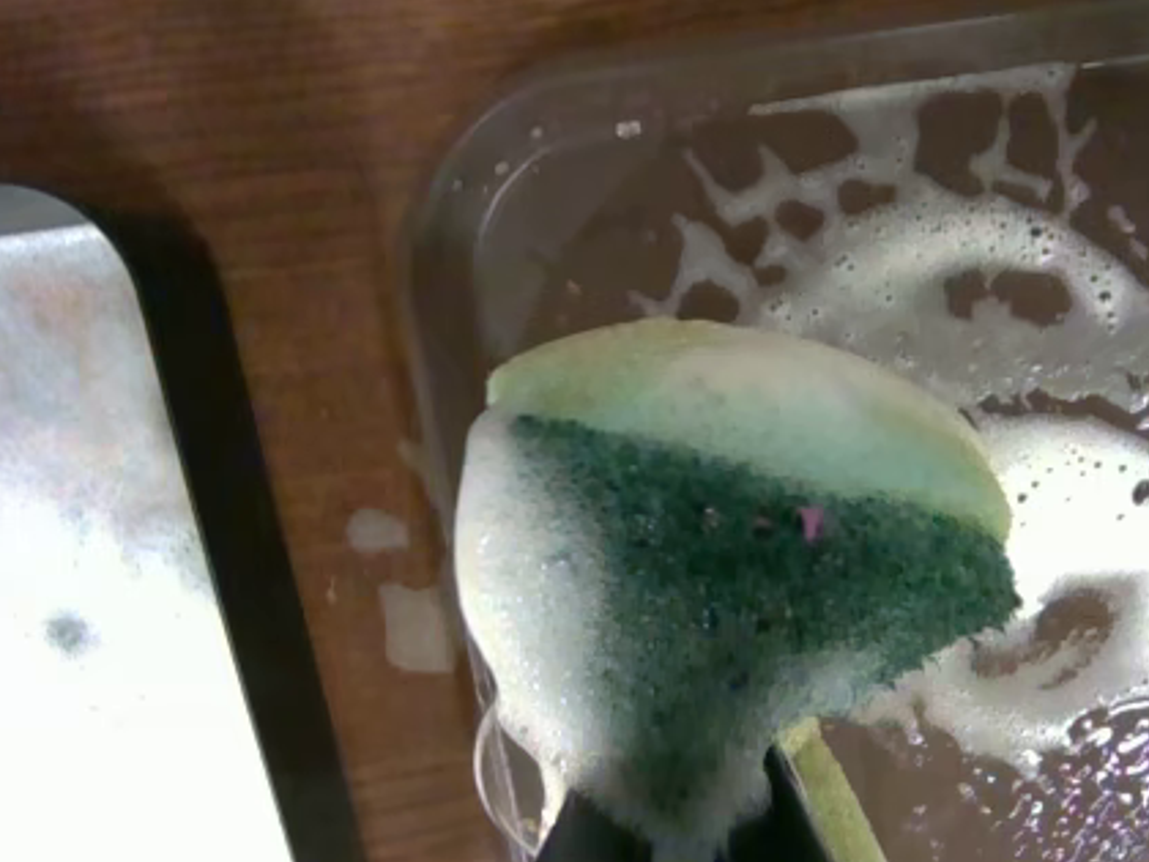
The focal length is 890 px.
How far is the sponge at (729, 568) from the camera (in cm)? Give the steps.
Actual span ≈ 4.5 cm
Edge pixels: (555, 344), (842, 713)
Span in the image = √((842 - 555)² + (713 - 344)²) = 467 px
Depth = focal length × actual span / span in the image = 890 × 4.5 / 467 = 8.6 cm
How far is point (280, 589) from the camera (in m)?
0.23
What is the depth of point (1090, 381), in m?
0.21
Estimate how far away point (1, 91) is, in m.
0.21
